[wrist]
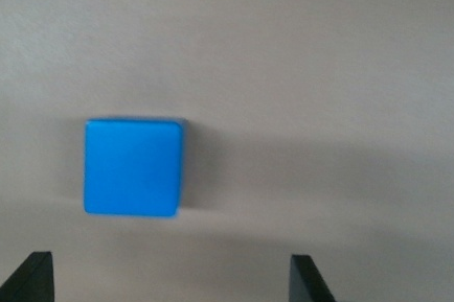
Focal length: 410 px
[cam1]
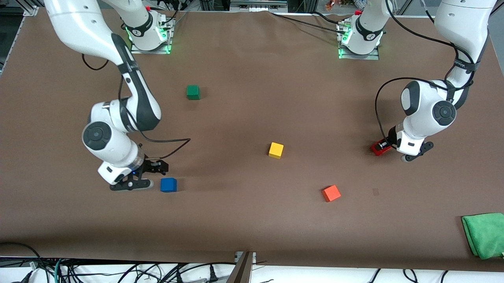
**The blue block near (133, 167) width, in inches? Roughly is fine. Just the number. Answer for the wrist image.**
2

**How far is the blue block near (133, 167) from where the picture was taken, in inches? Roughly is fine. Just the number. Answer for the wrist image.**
8

